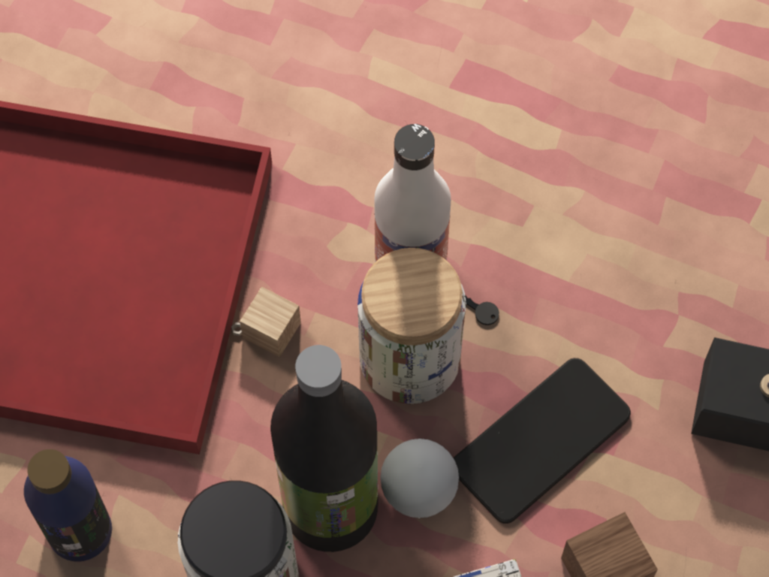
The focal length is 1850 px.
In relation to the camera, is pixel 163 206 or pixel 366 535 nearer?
pixel 366 535

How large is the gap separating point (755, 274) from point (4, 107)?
660mm

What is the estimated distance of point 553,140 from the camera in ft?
5.311

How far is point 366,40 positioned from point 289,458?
1.651ft

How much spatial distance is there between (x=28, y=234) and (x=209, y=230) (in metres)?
0.155

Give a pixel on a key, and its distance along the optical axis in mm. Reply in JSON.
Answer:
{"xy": [484, 311], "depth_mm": 1548}

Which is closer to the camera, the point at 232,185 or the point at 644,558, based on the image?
the point at 644,558

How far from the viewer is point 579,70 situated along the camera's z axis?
5.407 feet

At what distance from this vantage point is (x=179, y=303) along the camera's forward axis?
5.089 feet

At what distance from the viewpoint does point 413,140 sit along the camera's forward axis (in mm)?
1356

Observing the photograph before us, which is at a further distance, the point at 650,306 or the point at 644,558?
the point at 650,306

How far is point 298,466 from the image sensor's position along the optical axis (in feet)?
4.247

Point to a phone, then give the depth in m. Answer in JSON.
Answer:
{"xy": [541, 439], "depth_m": 1.496}

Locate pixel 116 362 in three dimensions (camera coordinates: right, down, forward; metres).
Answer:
(-0.222, 0.061, 1.529)

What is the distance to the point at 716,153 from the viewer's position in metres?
1.613

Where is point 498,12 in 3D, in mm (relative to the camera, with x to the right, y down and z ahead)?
(103, -250, 1673)

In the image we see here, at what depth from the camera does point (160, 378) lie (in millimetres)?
1524

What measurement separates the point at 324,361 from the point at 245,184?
0.421 m

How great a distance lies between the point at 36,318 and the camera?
5.071 feet
